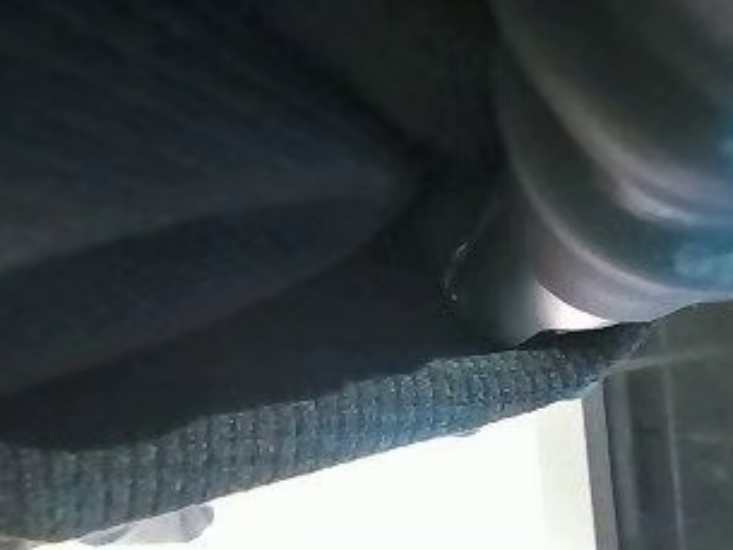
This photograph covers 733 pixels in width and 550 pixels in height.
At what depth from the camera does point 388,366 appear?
80 millimetres

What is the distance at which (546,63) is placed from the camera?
66 millimetres

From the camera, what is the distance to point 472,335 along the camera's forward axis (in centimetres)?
8.5

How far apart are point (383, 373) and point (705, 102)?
0.040m

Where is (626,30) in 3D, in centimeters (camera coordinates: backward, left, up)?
(-6.1, -2.0, 1.9)

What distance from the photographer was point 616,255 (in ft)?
0.241

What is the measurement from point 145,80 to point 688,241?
5.1 cm

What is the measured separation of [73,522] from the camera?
71 millimetres

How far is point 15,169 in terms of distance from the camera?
64 mm

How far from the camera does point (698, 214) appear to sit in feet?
0.224

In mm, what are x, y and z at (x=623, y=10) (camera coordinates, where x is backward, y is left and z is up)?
(-60, -20, 20)

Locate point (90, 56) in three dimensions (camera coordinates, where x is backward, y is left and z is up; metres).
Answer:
(-0.066, 0.023, 0.018)

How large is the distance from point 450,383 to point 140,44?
0.148 ft

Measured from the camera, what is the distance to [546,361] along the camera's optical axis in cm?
8.8

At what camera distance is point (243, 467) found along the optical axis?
74mm

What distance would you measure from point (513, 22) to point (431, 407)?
0.130 feet
